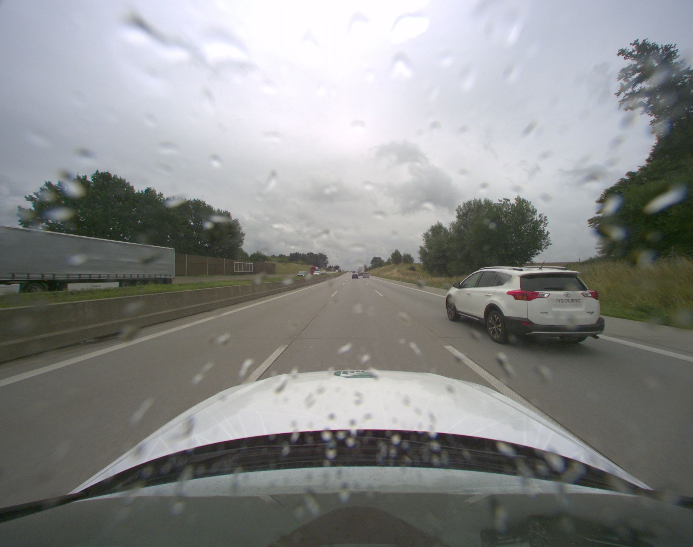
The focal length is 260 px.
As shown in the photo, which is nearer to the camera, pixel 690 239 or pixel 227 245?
pixel 690 239

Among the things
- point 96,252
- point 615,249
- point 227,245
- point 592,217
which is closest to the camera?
point 96,252

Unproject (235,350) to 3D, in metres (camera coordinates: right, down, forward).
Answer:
(-2.36, 1.57, 5.29)

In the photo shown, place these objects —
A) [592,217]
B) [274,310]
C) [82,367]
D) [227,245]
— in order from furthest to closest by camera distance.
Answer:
[227,245]
[592,217]
[274,310]
[82,367]

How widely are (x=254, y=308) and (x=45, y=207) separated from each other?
4001 cm

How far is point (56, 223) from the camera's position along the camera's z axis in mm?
31744

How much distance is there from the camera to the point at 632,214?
25.6 m

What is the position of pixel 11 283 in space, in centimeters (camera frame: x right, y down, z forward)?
(-1805, 60, 1378)

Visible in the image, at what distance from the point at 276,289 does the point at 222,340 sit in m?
15.9

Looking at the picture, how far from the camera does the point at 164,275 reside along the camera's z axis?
24978 millimetres

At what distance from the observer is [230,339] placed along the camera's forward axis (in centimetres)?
606

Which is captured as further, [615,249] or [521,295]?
[615,249]

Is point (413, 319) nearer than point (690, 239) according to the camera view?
Yes

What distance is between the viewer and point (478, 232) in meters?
36.2

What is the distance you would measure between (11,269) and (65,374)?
16.7m

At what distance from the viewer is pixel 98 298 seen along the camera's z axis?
22.8ft

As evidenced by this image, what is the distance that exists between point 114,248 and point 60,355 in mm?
19554

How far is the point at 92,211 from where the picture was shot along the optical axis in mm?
34521

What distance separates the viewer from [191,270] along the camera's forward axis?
41.9 metres

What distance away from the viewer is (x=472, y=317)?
686cm

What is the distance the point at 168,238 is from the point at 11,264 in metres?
32.4

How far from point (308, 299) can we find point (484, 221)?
1083 inches

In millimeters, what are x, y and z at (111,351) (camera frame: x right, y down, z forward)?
(-4837, 1587, 5228)
